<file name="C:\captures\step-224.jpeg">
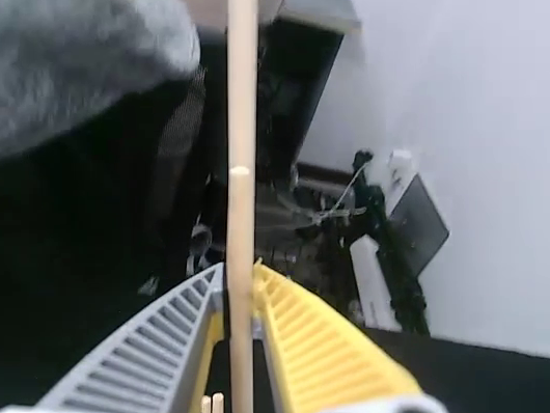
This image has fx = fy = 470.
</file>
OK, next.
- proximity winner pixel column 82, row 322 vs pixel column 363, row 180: pixel column 82, row 322
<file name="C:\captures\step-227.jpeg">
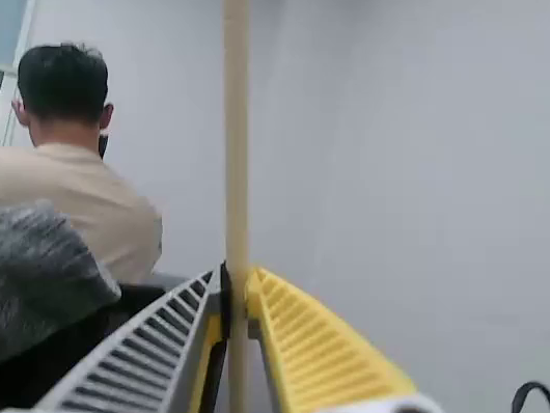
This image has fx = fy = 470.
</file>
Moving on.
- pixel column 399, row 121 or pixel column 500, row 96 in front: pixel column 500, row 96
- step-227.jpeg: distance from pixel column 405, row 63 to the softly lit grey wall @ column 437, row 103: 21.5cm
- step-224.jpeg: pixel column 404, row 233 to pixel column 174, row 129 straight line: 97.5cm
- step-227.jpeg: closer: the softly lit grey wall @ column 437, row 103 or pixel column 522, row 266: pixel column 522, row 266
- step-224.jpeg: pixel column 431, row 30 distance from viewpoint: 132.8cm
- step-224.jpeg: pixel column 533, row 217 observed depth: 92.1cm
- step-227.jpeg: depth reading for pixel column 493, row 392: 89.8cm
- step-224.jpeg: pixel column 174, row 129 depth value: 53.7cm
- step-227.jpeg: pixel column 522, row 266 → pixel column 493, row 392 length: 23.9cm
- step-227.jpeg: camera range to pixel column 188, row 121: 186.3cm
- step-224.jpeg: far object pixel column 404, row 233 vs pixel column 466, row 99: pixel column 404, row 233
